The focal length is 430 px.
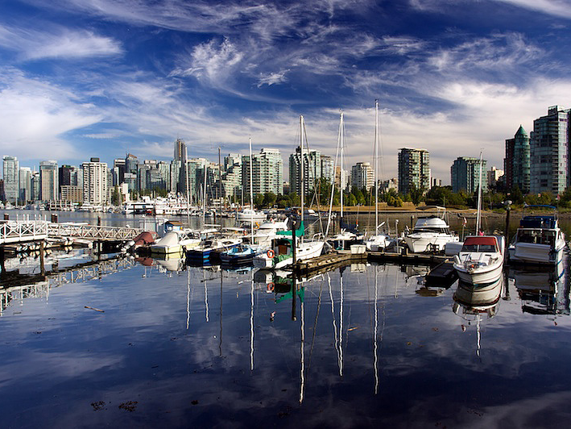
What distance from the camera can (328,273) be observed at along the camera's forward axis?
33320 millimetres

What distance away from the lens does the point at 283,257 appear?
33.7 meters

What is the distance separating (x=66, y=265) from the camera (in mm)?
37874

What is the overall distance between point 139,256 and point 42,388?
112 ft

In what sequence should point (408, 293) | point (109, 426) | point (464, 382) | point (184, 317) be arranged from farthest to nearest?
point (408, 293)
point (184, 317)
point (464, 382)
point (109, 426)

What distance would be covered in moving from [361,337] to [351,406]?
231 inches

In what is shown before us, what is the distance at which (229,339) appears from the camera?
54.8 ft

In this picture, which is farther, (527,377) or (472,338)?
(472,338)

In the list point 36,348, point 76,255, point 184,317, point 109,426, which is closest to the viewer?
point 109,426

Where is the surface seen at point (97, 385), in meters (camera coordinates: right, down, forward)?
(-5.60, 5.06, 12.52)

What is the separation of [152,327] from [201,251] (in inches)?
870

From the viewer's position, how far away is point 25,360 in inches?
568

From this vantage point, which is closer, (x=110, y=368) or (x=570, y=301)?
(x=110, y=368)

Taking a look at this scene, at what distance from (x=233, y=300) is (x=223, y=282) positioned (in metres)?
5.85

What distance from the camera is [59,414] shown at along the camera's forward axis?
35.4 feet

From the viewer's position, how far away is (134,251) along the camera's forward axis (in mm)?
47115

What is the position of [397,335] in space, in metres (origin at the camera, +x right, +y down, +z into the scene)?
(4.49, 4.84, 17.25)

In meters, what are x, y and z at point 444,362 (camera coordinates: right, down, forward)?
(5.25, 4.88, 14.23)

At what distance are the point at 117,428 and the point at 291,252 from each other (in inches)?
1017

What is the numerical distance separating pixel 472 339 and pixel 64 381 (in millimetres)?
14377

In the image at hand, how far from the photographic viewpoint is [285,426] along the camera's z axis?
10220mm

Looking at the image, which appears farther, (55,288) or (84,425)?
(55,288)

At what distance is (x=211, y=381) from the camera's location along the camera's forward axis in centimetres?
1268
